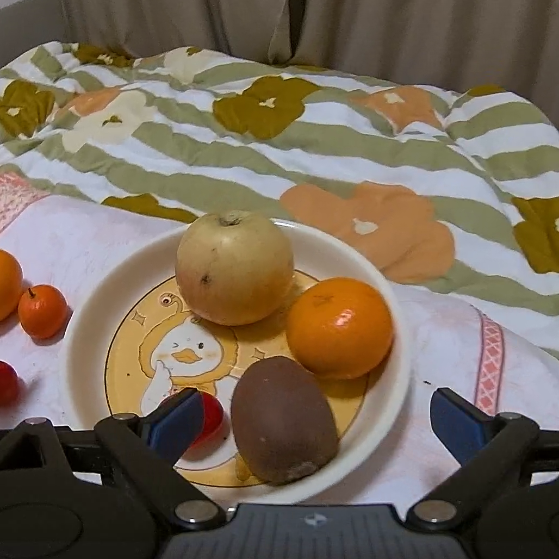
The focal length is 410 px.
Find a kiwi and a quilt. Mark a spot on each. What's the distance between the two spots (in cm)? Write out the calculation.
Kiwi: at (284, 420), depth ≈ 17.5 cm
Quilt: at (308, 143), depth ≈ 74.7 cm
Difference in the image plane ≈ 35.2 cm
Depth difference = 74.7 − 17.5 = 57.2 cm
Distance = √(difference in the image plane² + depth difference²) = √(35.2² + 57.2²) = 67.2 cm
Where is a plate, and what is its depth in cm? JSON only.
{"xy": [395, 398], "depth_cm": 19.5}
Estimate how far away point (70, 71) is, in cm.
105.0
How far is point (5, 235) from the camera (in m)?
0.319
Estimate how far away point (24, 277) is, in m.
0.282
